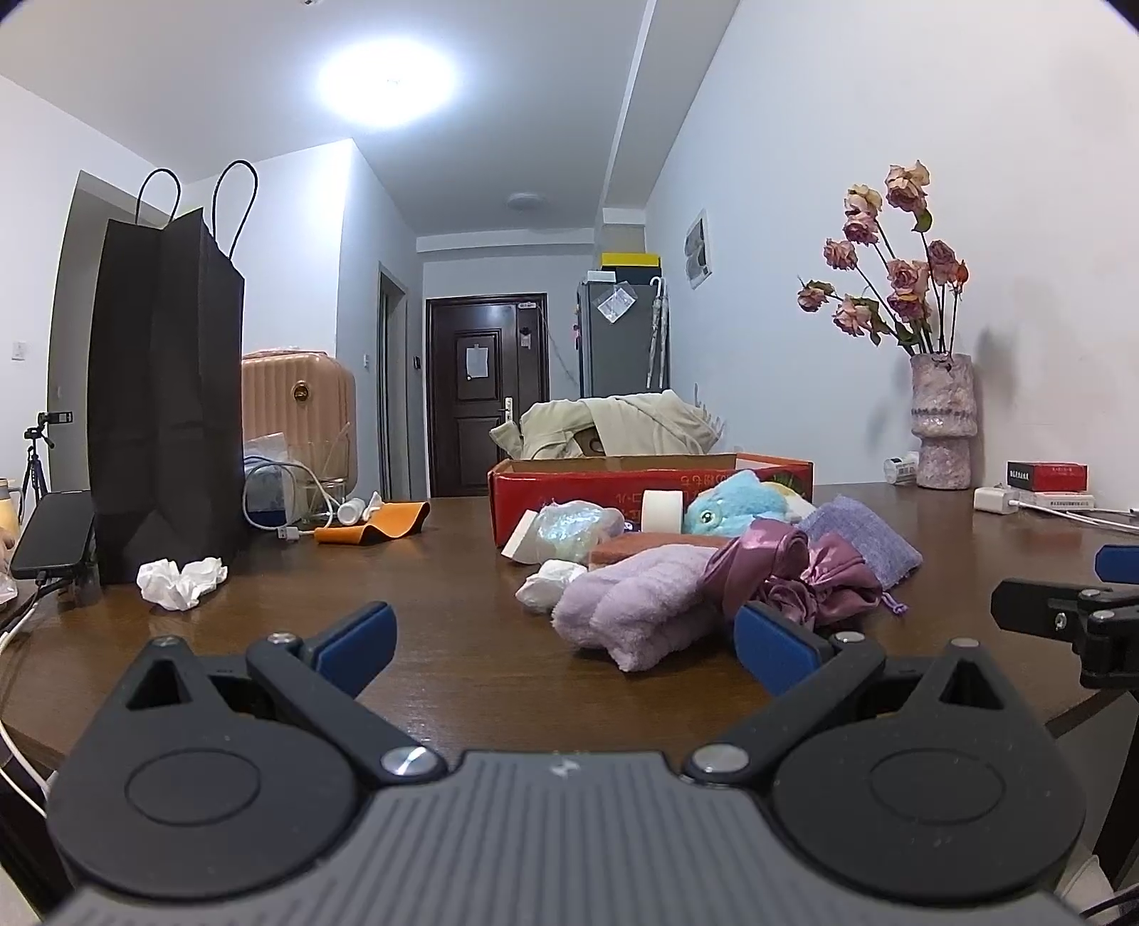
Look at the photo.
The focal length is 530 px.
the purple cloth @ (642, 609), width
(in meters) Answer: Best guess: 0.069 meters.
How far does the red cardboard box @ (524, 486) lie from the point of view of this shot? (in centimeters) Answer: Roughly 49.2 centimeters from the viewpoint.
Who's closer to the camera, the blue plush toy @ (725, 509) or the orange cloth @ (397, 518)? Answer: The blue plush toy, by the look of it.
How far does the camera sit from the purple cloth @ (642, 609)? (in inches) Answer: Its depth is about 9.1 inches.
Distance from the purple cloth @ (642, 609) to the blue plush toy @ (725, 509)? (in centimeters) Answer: About 19.2 centimeters.
